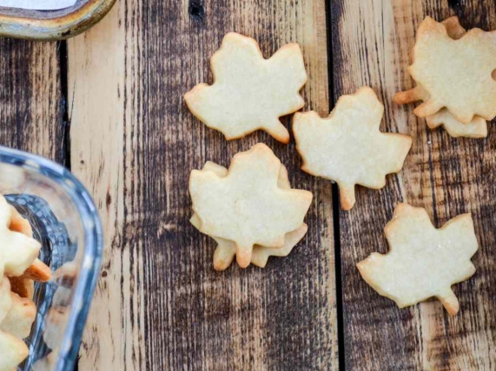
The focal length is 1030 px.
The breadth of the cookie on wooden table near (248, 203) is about 6.4 cm.
